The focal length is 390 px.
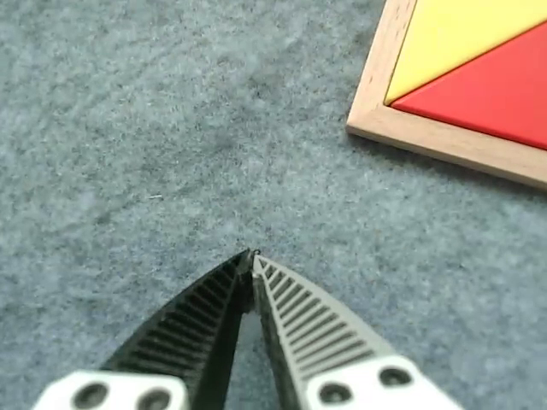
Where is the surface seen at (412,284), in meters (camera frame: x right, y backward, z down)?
(0.045, -0.124, 0.026)

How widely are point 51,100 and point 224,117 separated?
66 millimetres

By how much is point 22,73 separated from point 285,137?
10.4cm

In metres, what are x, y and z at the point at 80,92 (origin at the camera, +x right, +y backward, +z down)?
(-0.071, -0.143, -0.042)

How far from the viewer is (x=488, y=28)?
0.390 feet

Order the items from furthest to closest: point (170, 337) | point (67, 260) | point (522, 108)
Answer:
1. point (67, 260)
2. point (522, 108)
3. point (170, 337)

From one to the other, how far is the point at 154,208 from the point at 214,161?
27 millimetres

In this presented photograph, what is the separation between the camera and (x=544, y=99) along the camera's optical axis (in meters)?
0.116

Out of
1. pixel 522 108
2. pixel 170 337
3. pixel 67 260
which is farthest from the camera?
pixel 67 260

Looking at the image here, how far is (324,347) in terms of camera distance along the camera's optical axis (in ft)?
0.281

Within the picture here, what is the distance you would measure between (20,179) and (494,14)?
171mm

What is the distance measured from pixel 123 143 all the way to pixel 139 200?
2.2cm

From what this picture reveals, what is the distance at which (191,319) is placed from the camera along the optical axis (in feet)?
0.317

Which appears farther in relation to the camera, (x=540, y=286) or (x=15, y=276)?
(x=15, y=276)

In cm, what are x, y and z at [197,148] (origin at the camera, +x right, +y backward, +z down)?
(-2.7, -13.7, -2.0)

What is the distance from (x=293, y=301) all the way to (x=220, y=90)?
7.9 centimetres

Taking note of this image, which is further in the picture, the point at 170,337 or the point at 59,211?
the point at 59,211

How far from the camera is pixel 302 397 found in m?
0.073

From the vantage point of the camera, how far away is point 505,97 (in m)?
0.118

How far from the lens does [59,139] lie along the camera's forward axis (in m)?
0.143

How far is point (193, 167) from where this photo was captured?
5.37 inches

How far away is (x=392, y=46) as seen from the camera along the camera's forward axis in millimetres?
123
